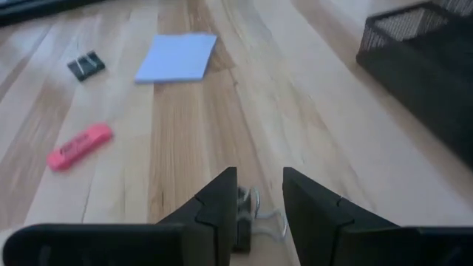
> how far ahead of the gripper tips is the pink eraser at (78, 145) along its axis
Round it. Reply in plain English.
To be level with the pink eraser at (78, 145), the gripper must still advance 0.08 m.
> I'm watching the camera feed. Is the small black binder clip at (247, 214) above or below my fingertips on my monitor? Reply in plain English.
The small black binder clip at (247, 214) appears below the fingertips in the photo.
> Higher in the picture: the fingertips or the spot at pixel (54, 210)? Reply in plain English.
In the picture, the fingertips appear higher than the spot at pixel (54, 210).
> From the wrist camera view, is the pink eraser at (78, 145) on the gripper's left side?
Yes.
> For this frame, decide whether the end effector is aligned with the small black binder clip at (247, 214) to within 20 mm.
No.
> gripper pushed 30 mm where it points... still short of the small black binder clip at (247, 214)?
No.
